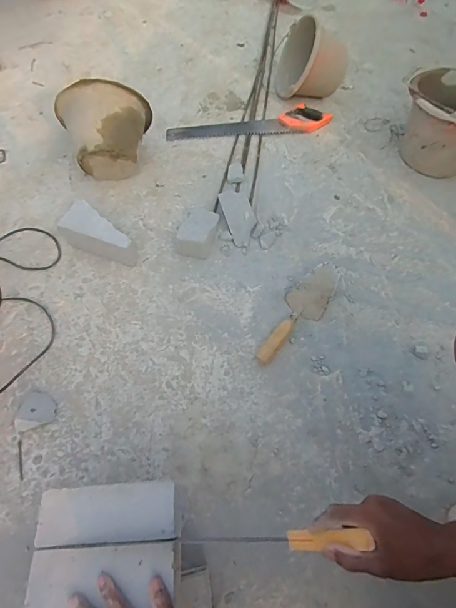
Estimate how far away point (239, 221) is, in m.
0.982
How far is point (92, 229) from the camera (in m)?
0.881
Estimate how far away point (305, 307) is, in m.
0.785
